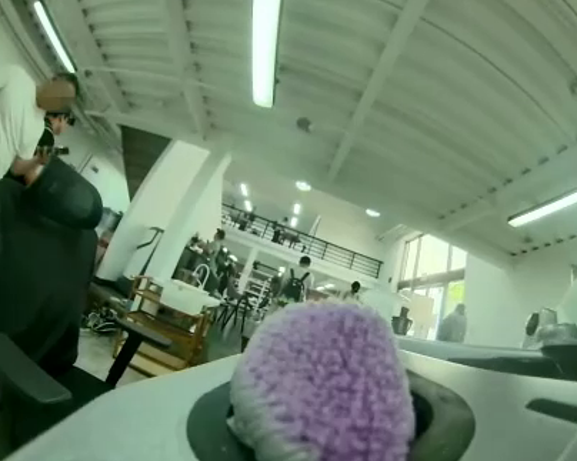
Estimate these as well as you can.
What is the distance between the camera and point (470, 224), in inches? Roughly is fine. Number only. 110
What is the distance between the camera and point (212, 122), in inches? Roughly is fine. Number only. 118
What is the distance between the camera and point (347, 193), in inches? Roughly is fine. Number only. 118
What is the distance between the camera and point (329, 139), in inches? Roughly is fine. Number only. 99
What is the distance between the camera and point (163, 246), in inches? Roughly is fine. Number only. 96
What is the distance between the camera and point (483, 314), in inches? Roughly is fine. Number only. 126
